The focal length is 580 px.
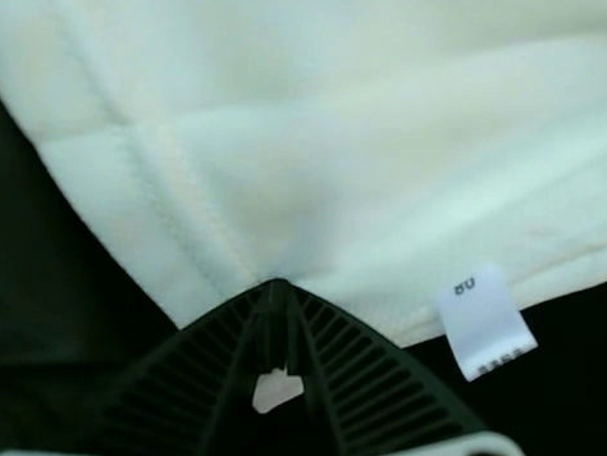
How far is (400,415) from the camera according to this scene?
9.4 centimetres

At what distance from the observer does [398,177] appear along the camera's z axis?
142 mm

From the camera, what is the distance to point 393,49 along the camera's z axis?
133 mm

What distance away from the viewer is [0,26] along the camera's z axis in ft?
0.436

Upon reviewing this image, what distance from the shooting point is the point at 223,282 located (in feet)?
0.490

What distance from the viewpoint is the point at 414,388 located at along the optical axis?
0.100m

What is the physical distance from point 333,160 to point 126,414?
0.237 ft

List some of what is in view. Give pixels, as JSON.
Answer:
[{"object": "small sewn-in label", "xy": [483, 329]}]

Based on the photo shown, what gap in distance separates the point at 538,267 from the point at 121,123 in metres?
0.109

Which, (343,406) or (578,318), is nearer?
(343,406)

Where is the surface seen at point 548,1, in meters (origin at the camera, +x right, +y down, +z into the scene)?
(0.057, -0.052, 0.128)

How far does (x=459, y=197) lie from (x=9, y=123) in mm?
112

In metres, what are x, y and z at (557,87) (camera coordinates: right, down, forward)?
(0.062, -0.034, 0.136)

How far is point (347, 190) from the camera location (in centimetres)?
14.3

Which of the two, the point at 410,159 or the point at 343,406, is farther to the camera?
the point at 410,159

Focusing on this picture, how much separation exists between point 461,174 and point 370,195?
0.93 inches

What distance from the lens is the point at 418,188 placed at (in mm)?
144

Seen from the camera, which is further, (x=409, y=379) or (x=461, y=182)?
(x=461, y=182)
